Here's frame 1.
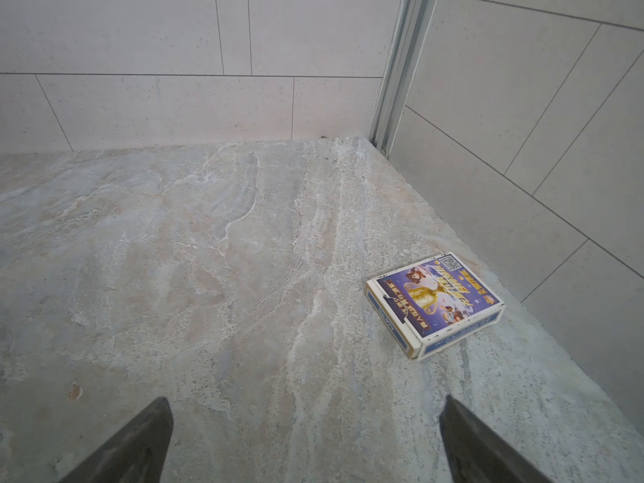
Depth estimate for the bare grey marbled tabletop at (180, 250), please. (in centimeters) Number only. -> 23.9
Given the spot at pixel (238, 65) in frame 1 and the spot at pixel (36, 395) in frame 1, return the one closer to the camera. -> spot at pixel (36, 395) in frame 1
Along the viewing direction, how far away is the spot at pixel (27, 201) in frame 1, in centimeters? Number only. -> 26.2
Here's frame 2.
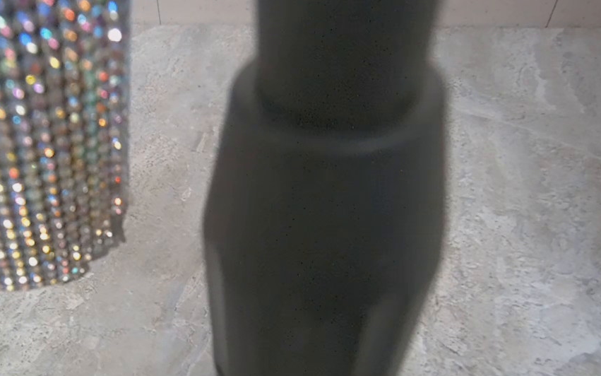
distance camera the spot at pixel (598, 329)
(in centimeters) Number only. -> 21.1
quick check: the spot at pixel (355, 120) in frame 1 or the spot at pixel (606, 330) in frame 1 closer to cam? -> spot at pixel (606, 330) in frame 1
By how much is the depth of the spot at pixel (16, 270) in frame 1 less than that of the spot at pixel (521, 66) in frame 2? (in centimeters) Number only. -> 14.8
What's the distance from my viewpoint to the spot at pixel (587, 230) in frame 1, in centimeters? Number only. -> 22.5
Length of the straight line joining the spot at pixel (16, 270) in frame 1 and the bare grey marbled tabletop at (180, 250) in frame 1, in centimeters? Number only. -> 12.7
